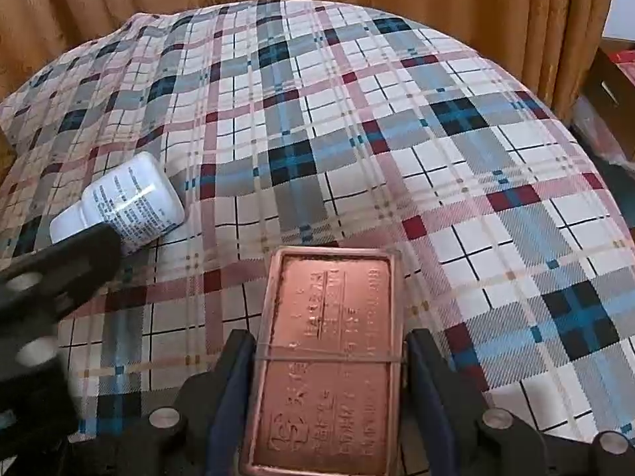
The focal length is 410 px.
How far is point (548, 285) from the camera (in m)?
0.121
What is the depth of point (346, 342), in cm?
11.2
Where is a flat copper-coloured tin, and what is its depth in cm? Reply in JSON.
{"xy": [329, 362], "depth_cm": 11.0}
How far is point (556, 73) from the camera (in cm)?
62.5
